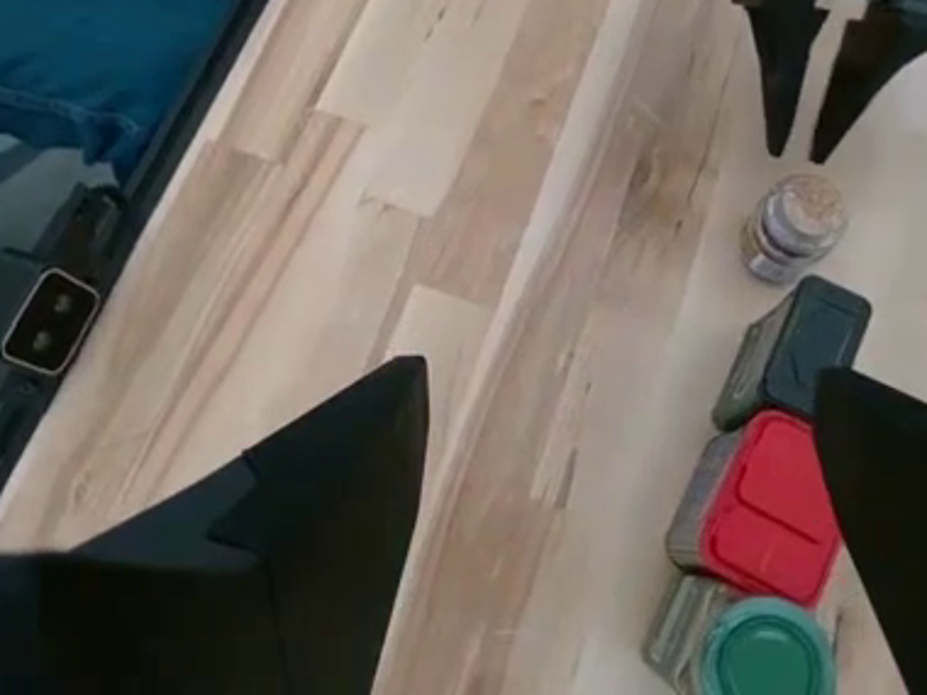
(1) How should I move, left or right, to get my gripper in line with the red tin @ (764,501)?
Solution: That's right.
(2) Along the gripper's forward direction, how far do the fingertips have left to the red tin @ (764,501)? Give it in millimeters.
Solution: About 148 mm.
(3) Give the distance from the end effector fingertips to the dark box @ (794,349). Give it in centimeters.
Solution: Something like 22 cm.
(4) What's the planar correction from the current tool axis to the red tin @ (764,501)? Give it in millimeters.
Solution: The in-plane displacement from the gripper axis to the red tin @ (764,501) amounts to 68 mm to the right and 130 mm down.
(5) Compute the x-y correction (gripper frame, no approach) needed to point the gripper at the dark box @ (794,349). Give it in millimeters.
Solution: Move 85 mm to the right and 87 mm down.
